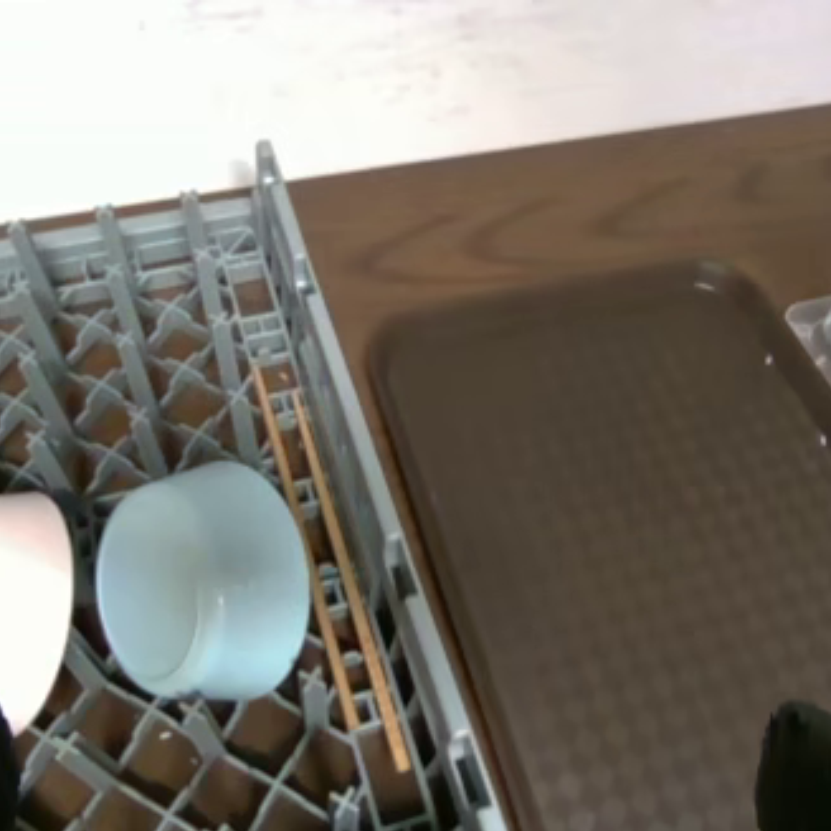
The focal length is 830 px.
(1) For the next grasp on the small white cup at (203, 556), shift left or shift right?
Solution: left
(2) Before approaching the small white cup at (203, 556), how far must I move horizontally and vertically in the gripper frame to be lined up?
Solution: left 0.075 m and down 0.127 m
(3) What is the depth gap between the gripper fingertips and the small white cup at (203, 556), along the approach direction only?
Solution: about 0.235 m
